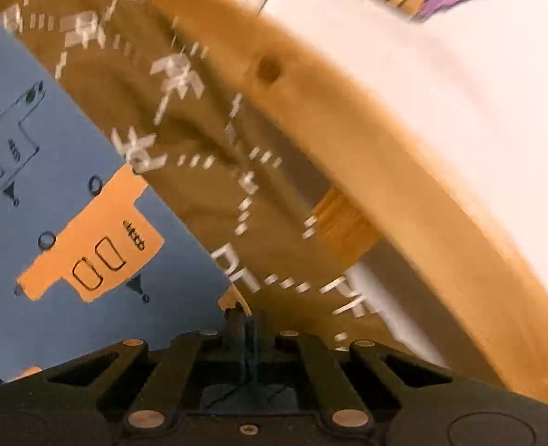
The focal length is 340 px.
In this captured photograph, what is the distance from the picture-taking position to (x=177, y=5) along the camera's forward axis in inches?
10.09

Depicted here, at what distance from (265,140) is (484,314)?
0.650 feet

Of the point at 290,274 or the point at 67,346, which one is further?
the point at 290,274

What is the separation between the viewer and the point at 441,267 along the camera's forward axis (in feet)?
0.685

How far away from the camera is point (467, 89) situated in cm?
22.2

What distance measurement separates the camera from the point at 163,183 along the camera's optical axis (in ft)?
0.698

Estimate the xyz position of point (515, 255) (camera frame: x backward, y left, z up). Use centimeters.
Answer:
(-18.4, -15.6, -1.9)

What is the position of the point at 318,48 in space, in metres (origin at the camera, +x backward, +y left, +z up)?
(-0.280, -0.041, 0.155)

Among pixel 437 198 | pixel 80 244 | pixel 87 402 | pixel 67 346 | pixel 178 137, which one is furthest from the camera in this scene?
pixel 178 137

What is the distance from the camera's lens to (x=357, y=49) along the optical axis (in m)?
0.261

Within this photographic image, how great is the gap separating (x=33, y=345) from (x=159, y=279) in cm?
8.4

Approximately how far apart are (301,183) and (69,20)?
218 mm

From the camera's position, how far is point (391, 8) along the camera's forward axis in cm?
23.2

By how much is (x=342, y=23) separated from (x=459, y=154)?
146 mm

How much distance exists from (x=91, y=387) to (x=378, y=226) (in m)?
0.204

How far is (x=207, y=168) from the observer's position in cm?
22.4

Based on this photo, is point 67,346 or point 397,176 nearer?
point 67,346

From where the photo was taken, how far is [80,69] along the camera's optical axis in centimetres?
19.5

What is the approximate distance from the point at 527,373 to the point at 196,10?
38.1 centimetres

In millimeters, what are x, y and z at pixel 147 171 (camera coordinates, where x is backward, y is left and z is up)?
(-211, 81, 34)

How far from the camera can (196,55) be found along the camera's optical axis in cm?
24.1

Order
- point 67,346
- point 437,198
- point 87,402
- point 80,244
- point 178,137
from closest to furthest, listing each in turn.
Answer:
point 87,402, point 67,346, point 80,244, point 437,198, point 178,137

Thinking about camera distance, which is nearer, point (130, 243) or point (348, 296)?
point (130, 243)
